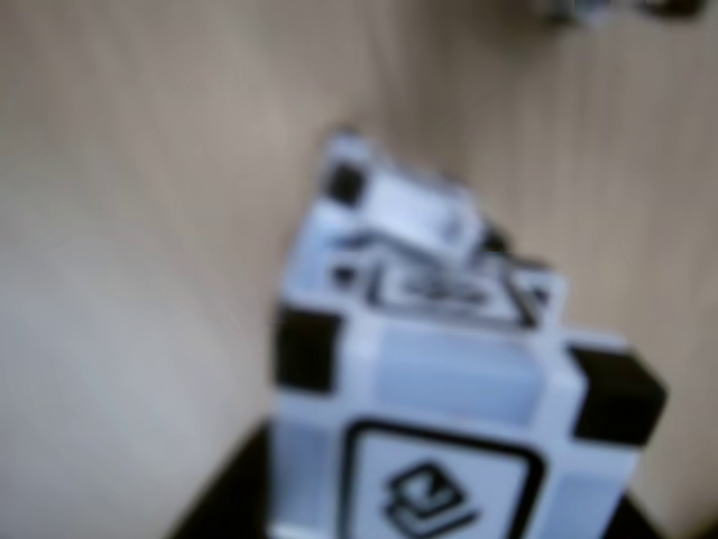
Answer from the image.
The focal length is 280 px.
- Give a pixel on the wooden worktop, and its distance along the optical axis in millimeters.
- (123, 226), 129 mm
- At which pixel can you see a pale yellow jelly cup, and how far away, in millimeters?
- I can't answer that: there isn't a pale yellow jelly cup in the photo.
